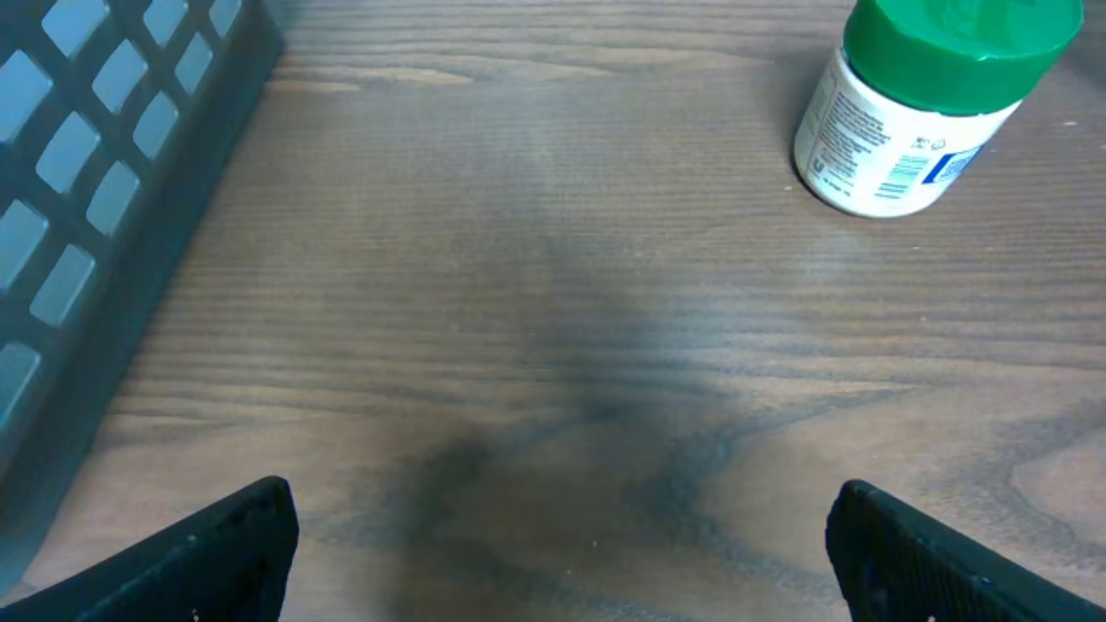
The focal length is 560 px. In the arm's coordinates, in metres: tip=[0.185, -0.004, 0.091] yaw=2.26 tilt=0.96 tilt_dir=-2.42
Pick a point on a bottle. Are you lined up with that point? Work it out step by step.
Bottle: at (939, 63)
Going straight down, the gripper lands at: (564, 565)
Error right in the image ≈ 0.121 m
Error up in the image ≈ 0.141 m
Image right, in the arm's axes = (cos(yaw), sin(yaw)) = (cos(2.26), sin(2.26)) = (-0.636, 0.772)
Image up, in the arm's axes = (-sin(yaw), cos(yaw)) = (-0.772, -0.636)
Move = error right × image right + error up × image up = 0.121 × (-0.636, 0.772) + 0.141 × (-0.772, -0.636) = (-0.186, 0.004) m
Goal = tip + move = (0.185, -0.004) + (-0.186, 0.004) = (-0.001, 0.000) m
Distance to move = √((-0.186)² + 0.004²) = 0.186 m
Lined up (within 0.02 m)? 0.186 ≥ 0.02, so no
